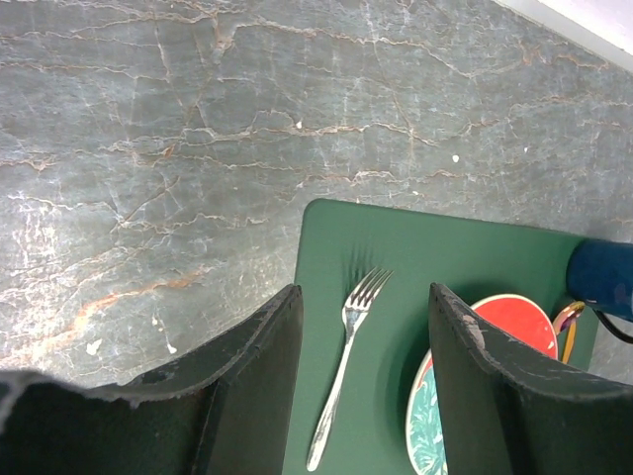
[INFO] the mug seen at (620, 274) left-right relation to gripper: right
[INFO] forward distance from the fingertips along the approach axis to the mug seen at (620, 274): 185 mm
